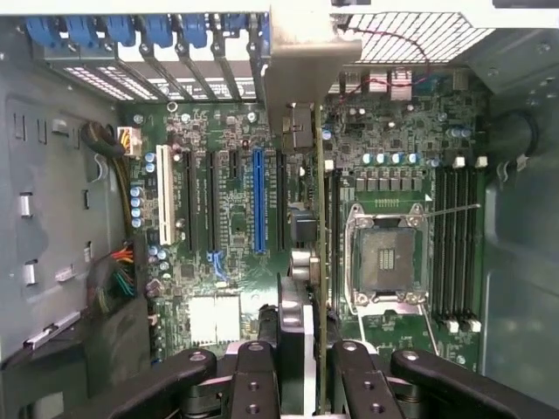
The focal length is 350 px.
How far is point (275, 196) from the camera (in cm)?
30.7
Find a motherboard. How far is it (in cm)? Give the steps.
Location: (218, 192)
Edges: (133, 213), (482, 223)
Size in the image = √((482 - 133)² + (223 - 213)²) = 349 px
True size ≈ 31.5 cm
Distance = focal length × true size / size in the image = 350 × 31.5 / 349 = 31.6 cm
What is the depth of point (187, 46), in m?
0.192
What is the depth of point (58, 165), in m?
0.217
